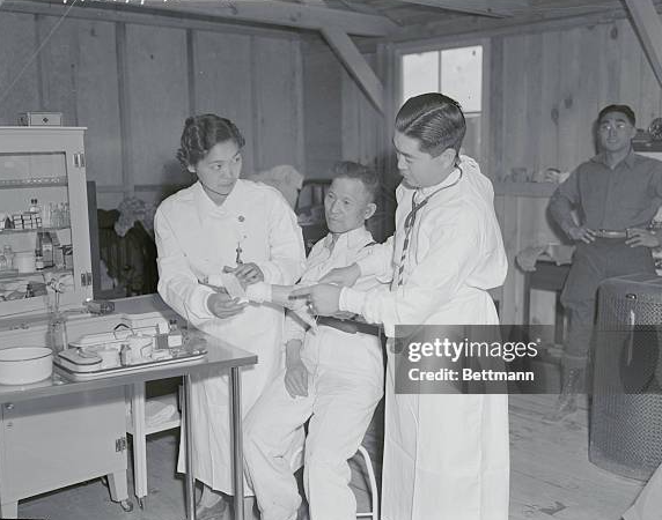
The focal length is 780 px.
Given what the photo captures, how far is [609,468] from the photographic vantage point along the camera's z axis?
2.94 meters

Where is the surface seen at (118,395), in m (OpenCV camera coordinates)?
(-0.72, 0.46, 2.65)

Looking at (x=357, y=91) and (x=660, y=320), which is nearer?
(x=660, y=320)

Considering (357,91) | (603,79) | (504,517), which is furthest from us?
(357,91)

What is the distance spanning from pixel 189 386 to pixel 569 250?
269cm

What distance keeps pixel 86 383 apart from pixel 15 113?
3.23 meters

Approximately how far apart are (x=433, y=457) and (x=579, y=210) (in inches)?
99.1

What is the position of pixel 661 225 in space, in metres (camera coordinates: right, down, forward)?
(1.63, -0.17, 3.85)

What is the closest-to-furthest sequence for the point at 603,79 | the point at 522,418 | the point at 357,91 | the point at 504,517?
the point at 504,517 < the point at 522,418 < the point at 603,79 < the point at 357,91

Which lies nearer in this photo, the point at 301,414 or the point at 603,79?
the point at 301,414

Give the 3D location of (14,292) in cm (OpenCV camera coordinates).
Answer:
(-121, 13, 299)

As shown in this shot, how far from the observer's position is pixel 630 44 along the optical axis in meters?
4.19

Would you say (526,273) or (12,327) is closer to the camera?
(12,327)

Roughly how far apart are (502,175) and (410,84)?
0.98 metres

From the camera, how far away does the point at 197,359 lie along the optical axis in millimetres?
2101

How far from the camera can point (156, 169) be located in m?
5.19

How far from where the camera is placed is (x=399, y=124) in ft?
6.17

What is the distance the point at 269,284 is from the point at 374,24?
11.1 feet

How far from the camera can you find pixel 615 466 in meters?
2.93

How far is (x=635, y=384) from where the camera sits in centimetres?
283

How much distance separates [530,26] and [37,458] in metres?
3.59

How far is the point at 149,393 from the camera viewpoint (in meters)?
3.33

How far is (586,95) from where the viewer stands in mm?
4422
